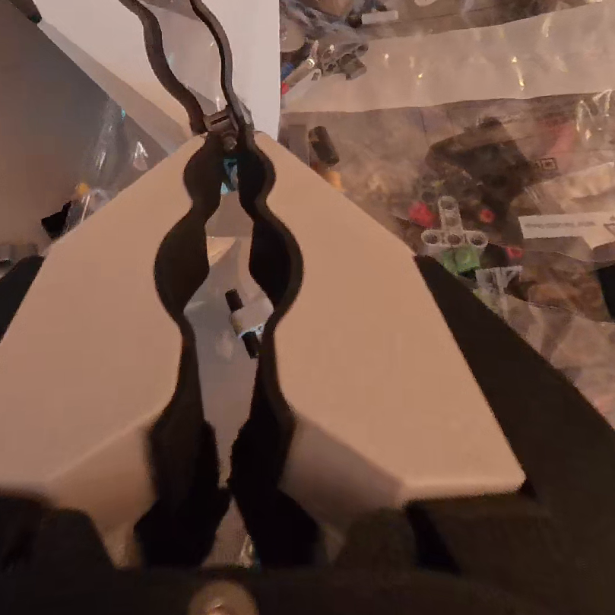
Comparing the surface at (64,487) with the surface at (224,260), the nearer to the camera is the surface at (64,487).
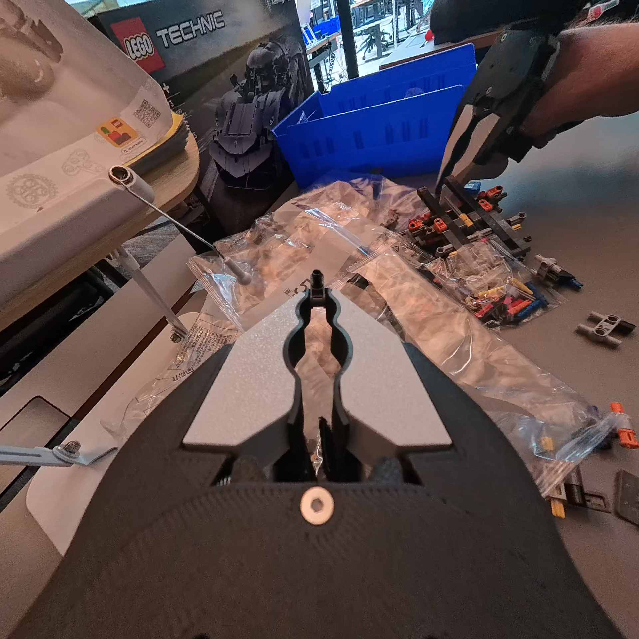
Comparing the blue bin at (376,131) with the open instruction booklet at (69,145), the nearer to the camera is the open instruction booklet.
